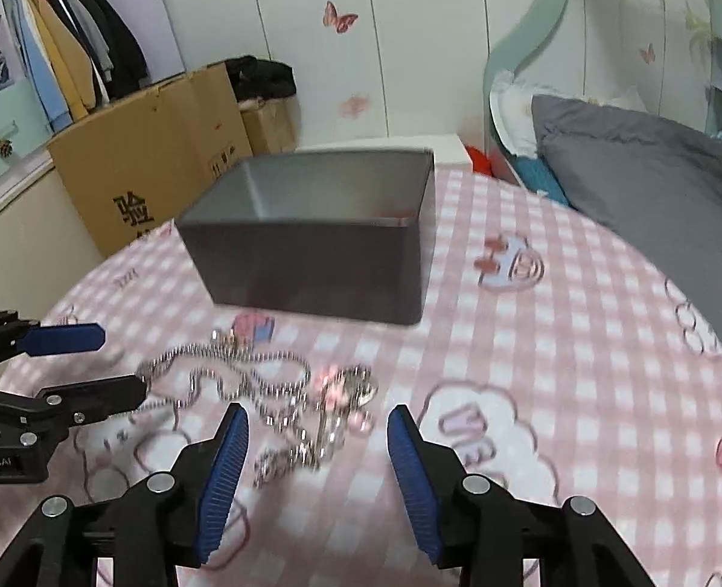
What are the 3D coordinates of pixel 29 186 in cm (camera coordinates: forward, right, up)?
(65.8, -84.7, 30.8)

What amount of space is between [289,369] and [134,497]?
0.134 meters

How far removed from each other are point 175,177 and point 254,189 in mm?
611

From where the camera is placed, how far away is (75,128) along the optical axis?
641 mm

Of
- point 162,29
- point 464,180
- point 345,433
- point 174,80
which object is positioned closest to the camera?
point 345,433

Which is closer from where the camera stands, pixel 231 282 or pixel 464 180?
pixel 231 282

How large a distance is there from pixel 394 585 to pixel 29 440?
0.147m

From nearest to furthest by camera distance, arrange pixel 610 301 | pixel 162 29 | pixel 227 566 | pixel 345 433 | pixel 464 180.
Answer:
pixel 227 566 → pixel 345 433 → pixel 610 301 → pixel 464 180 → pixel 162 29

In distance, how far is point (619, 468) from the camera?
128mm

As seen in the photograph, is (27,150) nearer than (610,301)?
No

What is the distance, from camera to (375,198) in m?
0.262

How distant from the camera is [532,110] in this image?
1.017m

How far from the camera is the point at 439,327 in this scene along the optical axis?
0.206 m

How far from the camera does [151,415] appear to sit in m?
0.177

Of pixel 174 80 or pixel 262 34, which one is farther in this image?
pixel 262 34

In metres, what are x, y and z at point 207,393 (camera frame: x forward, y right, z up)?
(0.187, -0.083, -0.054)

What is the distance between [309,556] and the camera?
0.396ft

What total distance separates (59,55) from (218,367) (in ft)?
3.922

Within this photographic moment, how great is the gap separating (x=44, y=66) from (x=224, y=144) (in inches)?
26.24

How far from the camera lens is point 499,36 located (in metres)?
1.032

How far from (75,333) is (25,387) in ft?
0.344

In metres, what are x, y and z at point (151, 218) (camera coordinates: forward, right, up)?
(0.833, -0.526, 0.200)

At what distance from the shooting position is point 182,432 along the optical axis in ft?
0.554
